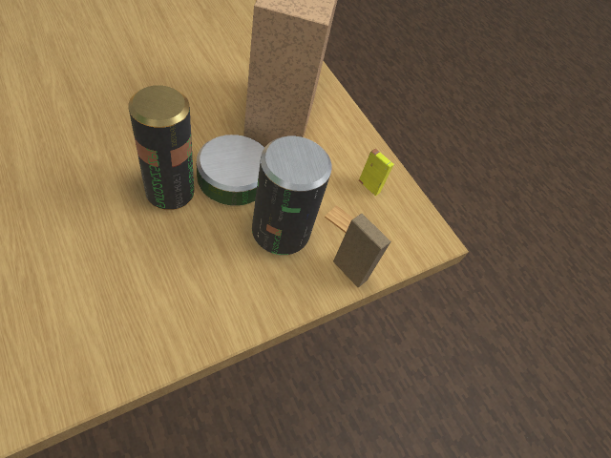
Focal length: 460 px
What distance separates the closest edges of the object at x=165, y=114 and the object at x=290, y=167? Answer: approx. 7 cm
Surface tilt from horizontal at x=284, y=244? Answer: approx. 90 deg
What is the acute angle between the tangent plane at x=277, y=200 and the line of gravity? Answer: approx. 0 deg
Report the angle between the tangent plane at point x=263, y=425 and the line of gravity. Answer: approx. 90 deg
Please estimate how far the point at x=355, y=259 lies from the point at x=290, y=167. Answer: approx. 12 cm
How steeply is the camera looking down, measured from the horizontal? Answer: approx. 55 deg
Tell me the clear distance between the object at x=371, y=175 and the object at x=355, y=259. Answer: approx. 10 cm
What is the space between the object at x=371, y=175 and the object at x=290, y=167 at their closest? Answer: approx. 10 cm
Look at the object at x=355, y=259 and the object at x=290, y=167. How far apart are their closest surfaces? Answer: approx. 3 cm
